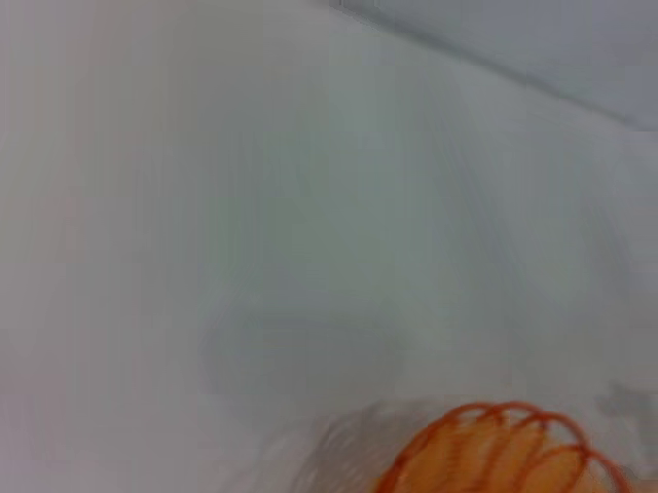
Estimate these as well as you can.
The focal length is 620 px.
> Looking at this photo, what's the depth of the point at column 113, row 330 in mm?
Roughly 239 millimetres.
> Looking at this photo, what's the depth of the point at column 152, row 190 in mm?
Roughly 277 millimetres.
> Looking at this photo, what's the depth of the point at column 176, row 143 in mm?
Roughly 296 millimetres.
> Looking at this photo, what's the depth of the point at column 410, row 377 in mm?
Roughly 326 millimetres.
